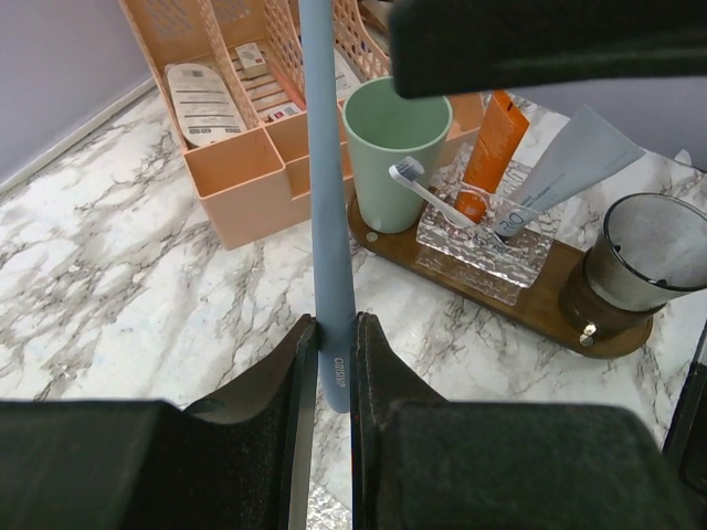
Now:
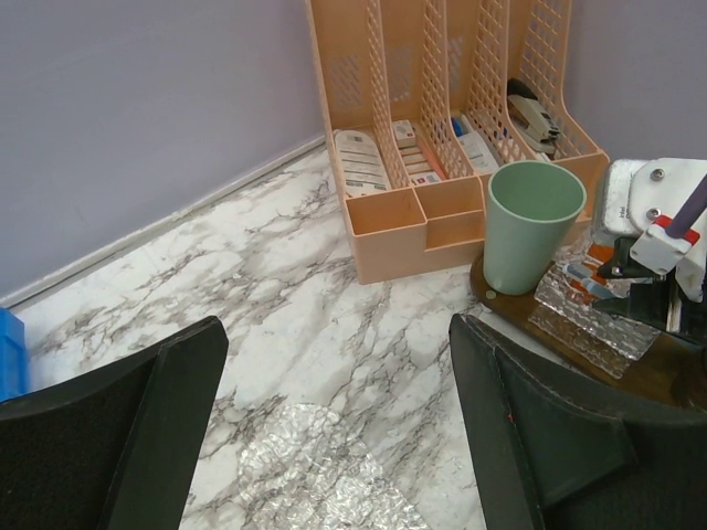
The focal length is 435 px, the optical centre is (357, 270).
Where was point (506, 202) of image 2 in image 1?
[370, 130]
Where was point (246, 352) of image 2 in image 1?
[102, 360]
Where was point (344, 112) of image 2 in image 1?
[172, 41]
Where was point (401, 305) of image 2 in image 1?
[277, 265]
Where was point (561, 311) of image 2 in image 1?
[447, 251]
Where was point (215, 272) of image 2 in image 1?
[45, 268]
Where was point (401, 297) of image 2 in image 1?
[276, 256]
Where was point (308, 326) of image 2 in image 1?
[173, 312]
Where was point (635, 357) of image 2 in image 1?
[527, 285]
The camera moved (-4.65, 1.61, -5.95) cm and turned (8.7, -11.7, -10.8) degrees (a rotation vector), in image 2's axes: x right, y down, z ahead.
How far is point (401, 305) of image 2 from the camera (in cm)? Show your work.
In image 1: (277, 265)
Lens distortion: small
Corrected for the turn = (277, 265) rotated by (-8.7, 11.7, 10.8) degrees = (362, 324)
Shift in x = 362 − 401 = -39 px
Pixels from centre = 362 − 357 = 5 px
Depth = (focal length × move right − pixels from centre × move ahead) ÷ shift = (435 × (-4.65) − 5 × (-5.95)) ÷ (-39) = (-2022.75 − (-29.75)) ÷ (-39) = -1993 ÷ (-39) = 51.1 cm
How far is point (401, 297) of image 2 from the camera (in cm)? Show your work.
In image 1: (276, 256)
Lens distortion: small
Corrected for the turn = (276, 256) rotated by (-8.7, 11.7, 10.8) degrees = (363, 315)
Shift in x = 363 − 401 = -38 px
Pixels from centre = 363 − 357 = 6 px
Depth = (focal length × move right − pixels from centre × move ahead) ÷ shift = (435 × (-4.65) − 6 × (-5.95)) ÷ (-38) = (-2022.75 − (-35.7)) ÷ (-38) = -1987.05 ÷ (-38) = 52.3 cm
